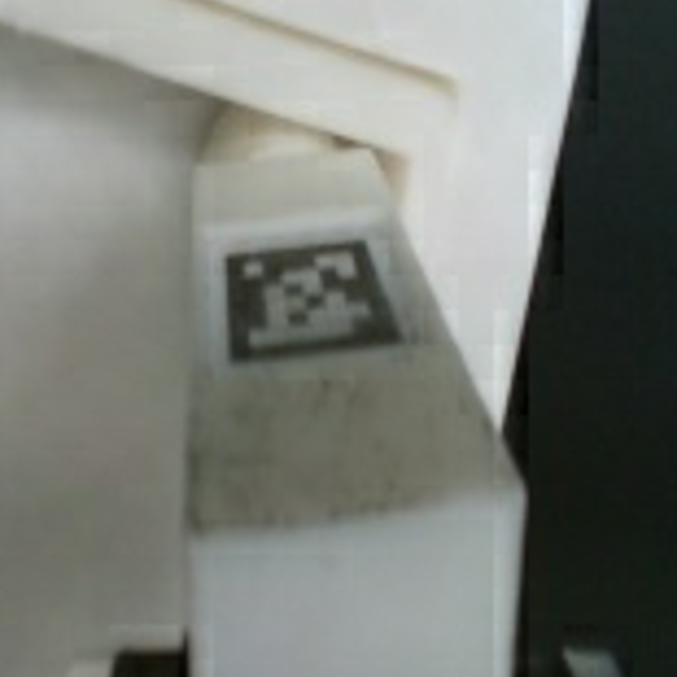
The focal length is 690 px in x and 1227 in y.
camera to the spot at column 168, row 373 distance pls
Answer:
6.0 inches
Estimate the camera's range to the leg located at column 342, row 425.
Answer:
2.6 inches
depth from camera for the spot at column 45, row 98
Answer:
5.2 inches
how far away is the leg located at column 342, row 425 from the spot at column 168, row 373
Answer:
3.7 inches
Give me the range from the camera to the spot at column 272, row 360.
Answer:
2.9 inches
Checking: how far is the spot at column 45, row 98 from the spot at column 272, row 360?
Answer:
3.3 inches
what depth is the spot at column 596, row 452 at
Answer:
7.1 inches
Which of the spot at column 6, row 264 and the spot at column 666, row 203 is at the front, depth-wise?
Answer:
the spot at column 6, row 264
